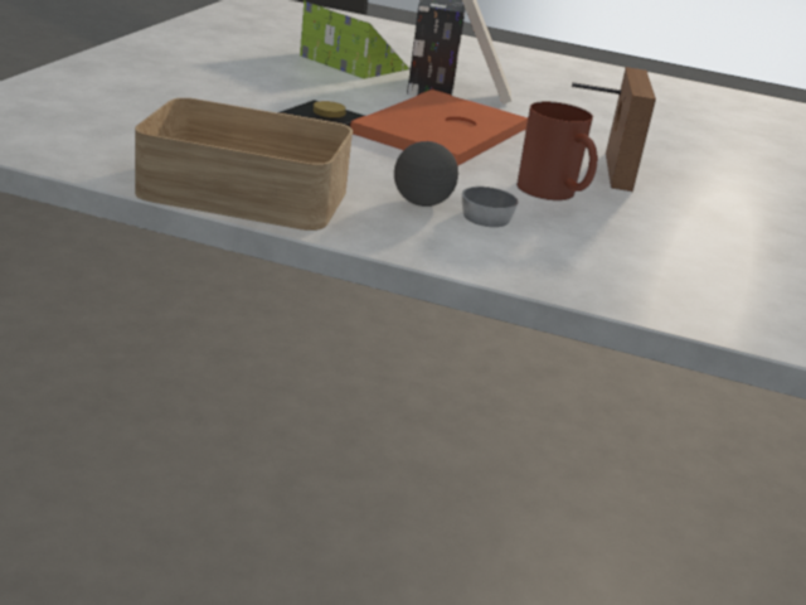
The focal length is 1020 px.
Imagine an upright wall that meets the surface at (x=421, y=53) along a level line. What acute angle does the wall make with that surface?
0°
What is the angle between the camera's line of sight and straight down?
62°
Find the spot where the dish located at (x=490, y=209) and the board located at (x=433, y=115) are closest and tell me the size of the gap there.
4 inches
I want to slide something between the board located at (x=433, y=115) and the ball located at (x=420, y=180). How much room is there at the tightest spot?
4 inches
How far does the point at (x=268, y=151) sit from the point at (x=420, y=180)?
7 inches
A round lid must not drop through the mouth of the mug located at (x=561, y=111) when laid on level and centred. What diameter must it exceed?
3 inches
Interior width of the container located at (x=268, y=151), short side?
5 inches
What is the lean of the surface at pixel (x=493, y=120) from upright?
90°
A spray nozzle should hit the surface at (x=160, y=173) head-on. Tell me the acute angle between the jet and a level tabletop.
0°
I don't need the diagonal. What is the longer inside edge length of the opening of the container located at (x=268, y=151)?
7 inches
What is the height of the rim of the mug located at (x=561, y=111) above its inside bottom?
3 inches
